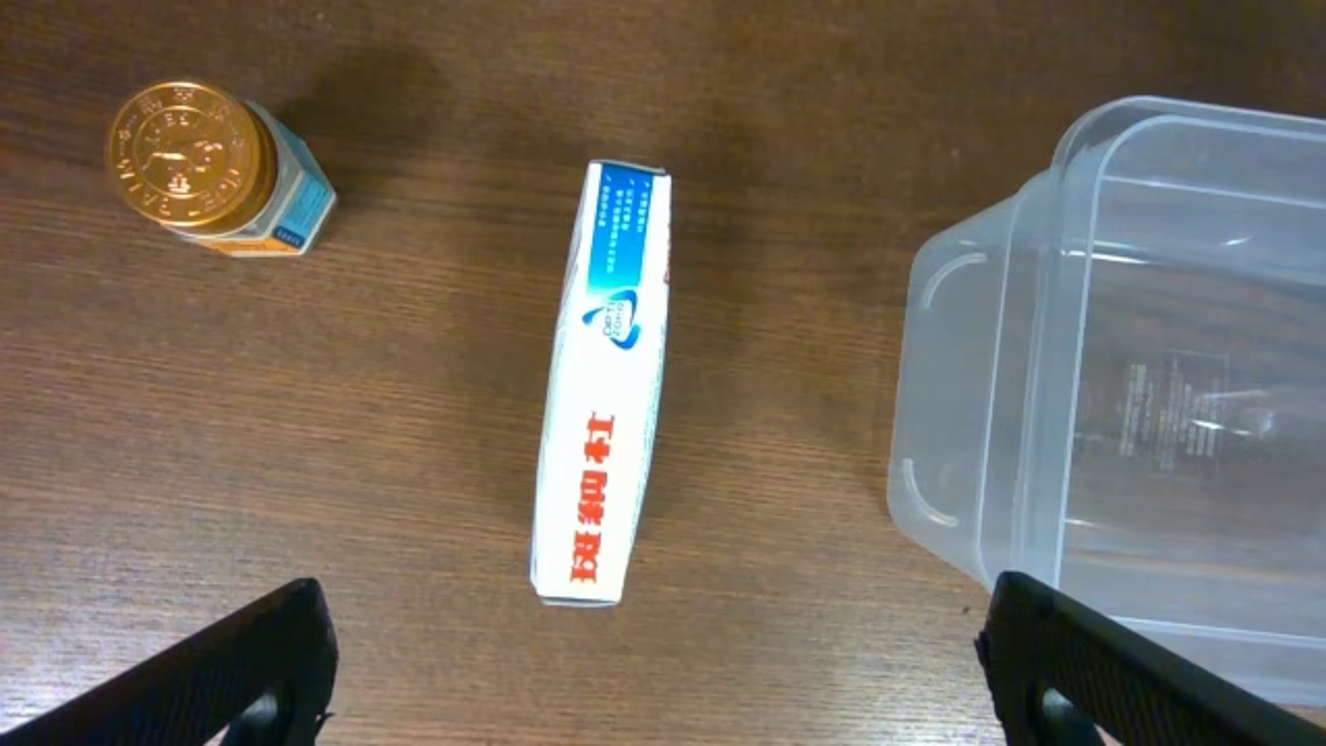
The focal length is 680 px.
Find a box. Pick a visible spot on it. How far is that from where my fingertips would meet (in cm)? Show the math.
Where the fingertips would meet: pixel (658, 614), depth ≈ 9.5 cm
Box: pixel (603, 384), depth ≈ 18.7 cm
Forward = object depth - fingertip depth = 18.7 - 9.5 = 9.2 cm
Right of the fingertips ≈ -1.6 cm
Down from the fingertips ≈ -3.1 cm
Total distance = √(forward² + right² + down²) = √(9.2² + (-1.6)² + (-3.1)²) = 9.8 cm
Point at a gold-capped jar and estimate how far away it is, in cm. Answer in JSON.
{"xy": [197, 160], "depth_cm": 17.3}
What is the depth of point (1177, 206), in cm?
19.5
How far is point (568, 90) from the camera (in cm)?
23.5
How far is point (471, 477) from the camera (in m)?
0.231
